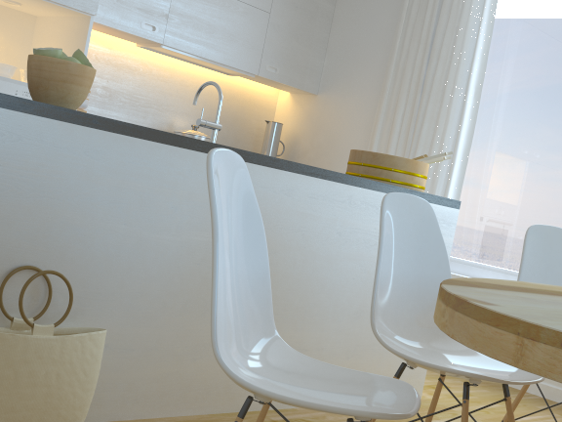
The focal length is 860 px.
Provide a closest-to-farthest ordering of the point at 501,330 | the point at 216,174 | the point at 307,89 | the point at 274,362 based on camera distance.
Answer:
the point at 501,330
the point at 216,174
the point at 274,362
the point at 307,89

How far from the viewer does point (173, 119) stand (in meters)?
5.77

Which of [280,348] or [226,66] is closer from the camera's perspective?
[280,348]

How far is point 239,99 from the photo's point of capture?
20.2 feet

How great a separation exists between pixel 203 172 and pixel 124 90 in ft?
8.98

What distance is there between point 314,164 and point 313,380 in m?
4.30

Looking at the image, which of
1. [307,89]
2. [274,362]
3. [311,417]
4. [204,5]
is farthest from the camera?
[307,89]

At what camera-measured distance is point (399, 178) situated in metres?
3.86

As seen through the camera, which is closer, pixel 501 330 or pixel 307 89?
pixel 501 330

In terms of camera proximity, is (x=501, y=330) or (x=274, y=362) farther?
(x=274, y=362)

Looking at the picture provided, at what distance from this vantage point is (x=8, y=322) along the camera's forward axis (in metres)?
2.48

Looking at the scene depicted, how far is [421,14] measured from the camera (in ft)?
18.1

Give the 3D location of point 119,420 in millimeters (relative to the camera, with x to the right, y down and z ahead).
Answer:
(-526, 682, 2812)

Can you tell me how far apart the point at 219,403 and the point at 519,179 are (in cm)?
270

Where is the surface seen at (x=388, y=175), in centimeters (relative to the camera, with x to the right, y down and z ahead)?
(48, -16, 386)

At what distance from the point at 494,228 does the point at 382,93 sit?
118 centimetres

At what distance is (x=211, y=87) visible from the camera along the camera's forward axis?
5.96 m

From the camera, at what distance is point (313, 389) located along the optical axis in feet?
5.87

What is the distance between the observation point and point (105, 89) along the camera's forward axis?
5367 millimetres

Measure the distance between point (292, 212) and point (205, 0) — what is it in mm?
2500

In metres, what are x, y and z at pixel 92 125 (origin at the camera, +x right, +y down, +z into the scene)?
(-0.56, -0.25, 2.57)

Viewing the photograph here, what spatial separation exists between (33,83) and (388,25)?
11.8 feet

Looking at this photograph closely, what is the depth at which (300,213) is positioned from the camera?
10.7ft
